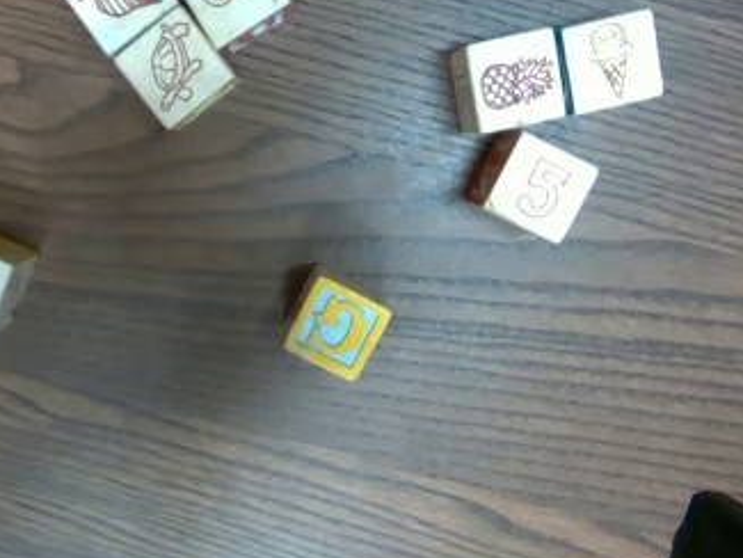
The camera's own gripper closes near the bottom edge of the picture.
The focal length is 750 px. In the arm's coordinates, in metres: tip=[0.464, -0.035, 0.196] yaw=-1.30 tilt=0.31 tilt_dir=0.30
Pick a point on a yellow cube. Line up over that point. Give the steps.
Yellow cube: at (341, 319)
Where the gripper would land: (277, 282)
Gap right in the image ≈ 0.023 m
Gap up in the image ≈ -0.008 m
Image right, in the arm's axes = (cos(yaw), sin(yaw)) = (cos(-1.30), sin(-1.30)) = (0.267, -0.964)
Image up, in the arm's axes = (-sin(yaw), cos(yaw)) = (0.964, 0.267)
Move = gap right × image right + gap up × image up = 0.023 × (0.267, -0.964) + (-0.008) × (0.964, 0.267) = (-0.002, -0.024) m
New position = tip + move = (0.464, -0.035) + (-0.002, -0.024) = (0.462, -0.059) m
Distance to move = √((-0.002)² + (-0.024)²) = 0.024 m
Lined up before moving (within 0.02 m)? 0.024 ≥ 0.02, so no
